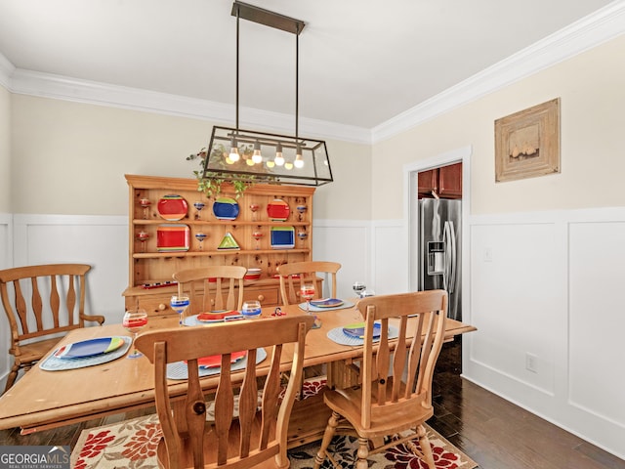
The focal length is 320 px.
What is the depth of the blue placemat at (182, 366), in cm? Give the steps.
Opposite edges: (166, 373), (266, 357)
Physical size ≈ 39.8 cm
Size in the image = √((266 - 166)² + (373 - 357)²) = 101 px
Distance = focal length · physical size / size in the image = 320 · 39.8 / 101 = 126.1 cm
